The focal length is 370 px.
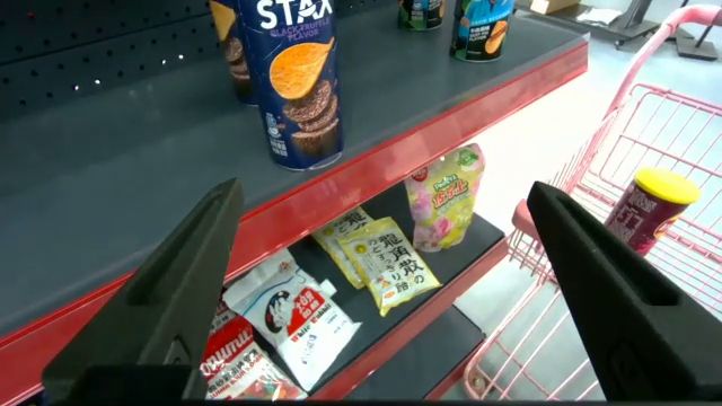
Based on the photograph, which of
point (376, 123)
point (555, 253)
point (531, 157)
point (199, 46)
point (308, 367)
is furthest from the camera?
point (531, 157)

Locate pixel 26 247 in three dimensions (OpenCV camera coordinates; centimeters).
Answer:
(-24.8, 2.7, 26.9)

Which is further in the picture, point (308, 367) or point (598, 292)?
point (308, 367)

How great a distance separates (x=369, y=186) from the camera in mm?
340

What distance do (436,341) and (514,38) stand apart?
772mm

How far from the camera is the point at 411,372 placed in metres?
0.95

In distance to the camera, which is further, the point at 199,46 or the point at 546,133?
the point at 546,133

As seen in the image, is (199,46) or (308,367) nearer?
(199,46)

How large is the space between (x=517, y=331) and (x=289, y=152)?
109.6cm

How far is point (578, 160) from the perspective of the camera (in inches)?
28.97

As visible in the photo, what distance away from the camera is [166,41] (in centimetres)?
44.7

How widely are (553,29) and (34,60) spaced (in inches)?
25.01

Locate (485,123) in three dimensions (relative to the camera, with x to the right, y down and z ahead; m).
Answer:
(0.135, -0.098, 0.418)

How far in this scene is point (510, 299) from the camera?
1241mm

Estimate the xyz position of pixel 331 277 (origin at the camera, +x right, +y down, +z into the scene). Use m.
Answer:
(-0.066, 0.131, 0.722)

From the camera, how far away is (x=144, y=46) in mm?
436

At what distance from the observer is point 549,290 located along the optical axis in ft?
4.17

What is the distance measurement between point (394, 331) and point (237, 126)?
1.479ft

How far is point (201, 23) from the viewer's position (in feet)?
1.51

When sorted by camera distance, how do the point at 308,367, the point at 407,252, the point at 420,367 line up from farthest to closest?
the point at 420,367 > the point at 407,252 > the point at 308,367

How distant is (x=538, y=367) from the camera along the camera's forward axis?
3.556 feet

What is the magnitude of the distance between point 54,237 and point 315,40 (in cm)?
24.2

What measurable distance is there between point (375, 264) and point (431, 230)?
12.9 cm
